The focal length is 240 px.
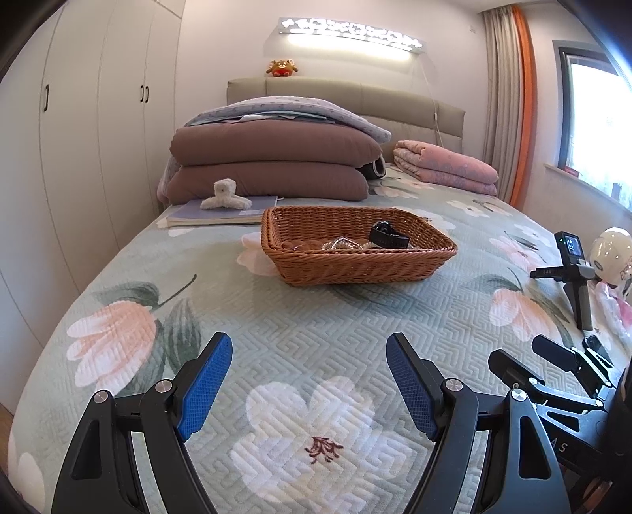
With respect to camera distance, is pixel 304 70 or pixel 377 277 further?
pixel 304 70

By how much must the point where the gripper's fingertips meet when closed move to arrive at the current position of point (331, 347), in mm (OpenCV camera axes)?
(22, 47, 118)

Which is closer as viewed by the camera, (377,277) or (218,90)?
(377,277)

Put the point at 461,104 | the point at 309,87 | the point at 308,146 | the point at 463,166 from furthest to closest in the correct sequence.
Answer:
the point at 461,104 → the point at 309,87 → the point at 463,166 → the point at 308,146

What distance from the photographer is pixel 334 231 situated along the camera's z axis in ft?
1.458

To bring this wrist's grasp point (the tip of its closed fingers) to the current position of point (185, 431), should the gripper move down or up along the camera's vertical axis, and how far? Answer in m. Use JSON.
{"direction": "down", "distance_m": 0.019}

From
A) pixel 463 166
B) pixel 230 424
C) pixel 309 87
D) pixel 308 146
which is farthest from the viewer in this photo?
pixel 309 87

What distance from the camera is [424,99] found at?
55.94 inches

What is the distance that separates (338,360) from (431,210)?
2.200ft

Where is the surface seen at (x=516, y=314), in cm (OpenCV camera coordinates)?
(33.3, 7.1, 28.8)

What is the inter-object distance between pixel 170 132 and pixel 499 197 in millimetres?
2869

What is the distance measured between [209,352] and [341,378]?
156mm

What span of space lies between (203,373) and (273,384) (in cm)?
13.9

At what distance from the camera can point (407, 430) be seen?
0.167 meters

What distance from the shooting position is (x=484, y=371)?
209mm

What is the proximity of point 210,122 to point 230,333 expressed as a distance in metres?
0.700

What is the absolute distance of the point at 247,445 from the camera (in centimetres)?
15.3

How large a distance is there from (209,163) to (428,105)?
5.788 ft

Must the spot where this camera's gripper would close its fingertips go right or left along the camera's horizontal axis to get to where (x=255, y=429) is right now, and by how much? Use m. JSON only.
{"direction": "left", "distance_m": 0.046}

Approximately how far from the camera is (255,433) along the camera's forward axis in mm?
163

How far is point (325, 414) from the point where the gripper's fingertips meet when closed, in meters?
0.104

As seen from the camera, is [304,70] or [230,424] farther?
[304,70]

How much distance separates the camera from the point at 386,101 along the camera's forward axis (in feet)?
4.670

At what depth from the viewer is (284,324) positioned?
10.80 inches

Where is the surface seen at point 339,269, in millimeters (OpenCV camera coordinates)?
(35, -1, 304)

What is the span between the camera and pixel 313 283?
32.7 cm

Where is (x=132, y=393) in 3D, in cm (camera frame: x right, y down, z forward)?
(-17.8, 12.2, 17.1)
